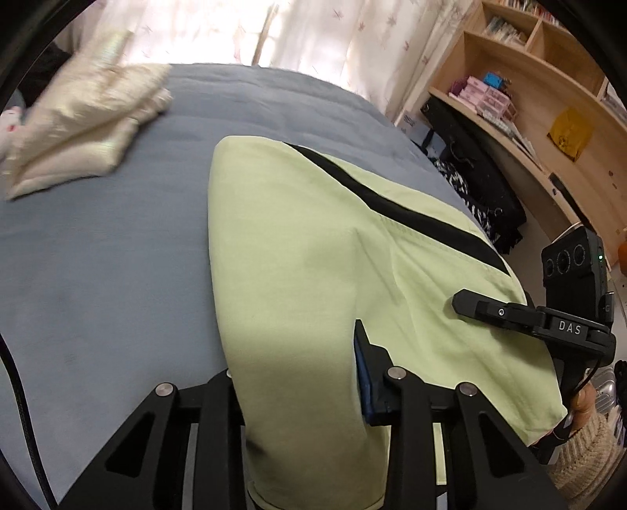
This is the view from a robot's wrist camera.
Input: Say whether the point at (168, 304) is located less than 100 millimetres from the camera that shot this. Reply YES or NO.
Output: NO
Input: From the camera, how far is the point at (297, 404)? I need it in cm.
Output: 7.8
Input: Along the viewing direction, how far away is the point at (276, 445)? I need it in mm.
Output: 70
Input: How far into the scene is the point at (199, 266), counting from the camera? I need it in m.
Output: 0.231
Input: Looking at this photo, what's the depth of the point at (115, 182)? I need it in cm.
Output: 24.0
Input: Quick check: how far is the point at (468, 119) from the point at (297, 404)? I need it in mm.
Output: 1186
